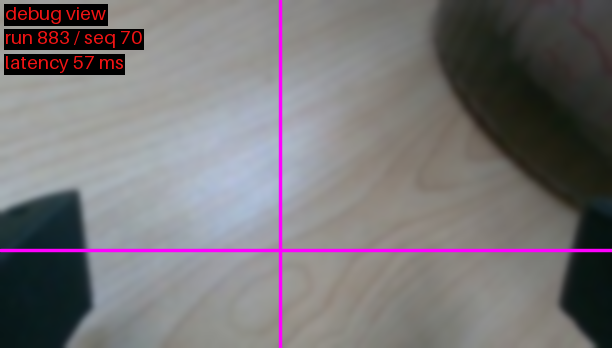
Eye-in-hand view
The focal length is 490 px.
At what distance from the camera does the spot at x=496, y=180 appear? 174 mm.
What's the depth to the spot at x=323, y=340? 118 mm.
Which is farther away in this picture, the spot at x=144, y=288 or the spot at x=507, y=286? The spot at x=507, y=286.
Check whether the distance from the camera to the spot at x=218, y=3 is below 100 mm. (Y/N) N.
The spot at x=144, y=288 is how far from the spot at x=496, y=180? 124 mm.
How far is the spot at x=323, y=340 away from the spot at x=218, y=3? 131 mm.
